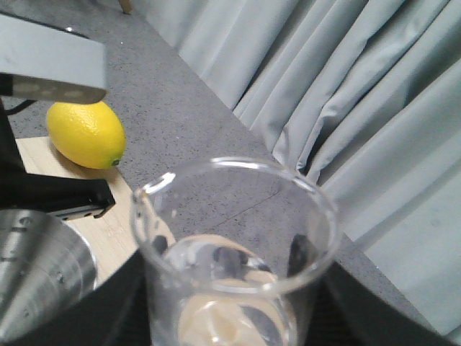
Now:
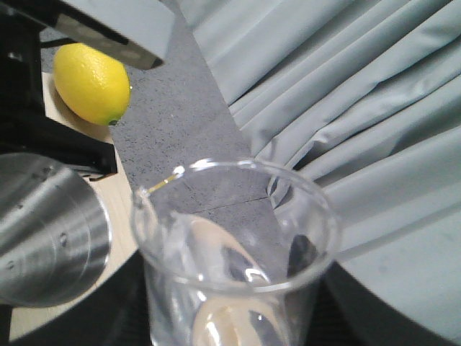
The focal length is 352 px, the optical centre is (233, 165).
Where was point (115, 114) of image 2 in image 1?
[115, 154]
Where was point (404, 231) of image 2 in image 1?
[445, 178]
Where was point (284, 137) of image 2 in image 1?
[294, 122]
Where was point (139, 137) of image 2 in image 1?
[150, 167]
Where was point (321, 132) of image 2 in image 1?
[327, 107]
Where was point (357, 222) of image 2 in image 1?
[394, 183]
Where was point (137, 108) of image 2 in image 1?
[141, 141]
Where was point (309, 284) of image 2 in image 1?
on the gripper
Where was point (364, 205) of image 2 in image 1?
[394, 164]
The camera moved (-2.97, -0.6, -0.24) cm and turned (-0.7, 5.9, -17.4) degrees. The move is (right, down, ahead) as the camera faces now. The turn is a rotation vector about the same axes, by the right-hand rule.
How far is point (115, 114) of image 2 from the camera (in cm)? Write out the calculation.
Match in image 1: (115, 154)
Lens distortion: small
With the camera's turn undone = (115, 154) rotated by (0.7, -5.9, 17.4) degrees = (83, 107)
Shift in x = 83 - 115 = -32 px
Pixels from centre = 83 - 233 = -150 px
Depth = (focal length * move right - pixels from centre * move ahead) / shift = (352 * (-2.97) - (-150) * (-0.24)) / (-32) = (-1045.44 - 36) / (-32) = -1081.44 / (-32) = 33.8 cm
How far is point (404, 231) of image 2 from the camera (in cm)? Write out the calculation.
Match in image 1: (445, 178)
Lens distortion: small
With the camera's turn undone = (445, 178) rotated by (0.7, -5.9, 17.4) degrees = (387, 227)
Shift in x = 387 - 404 = -17 px
Pixels from centre = 387 - 233 = 154 px
Depth = (focal length * move right - pixels from centre * move ahead) / shift = (352 * (-2.97) - 154 * (-0.24)) / (-17) = (-1045.44 - (-36.96)) / (-17) = -1008.48 / (-17) = 59.3 cm
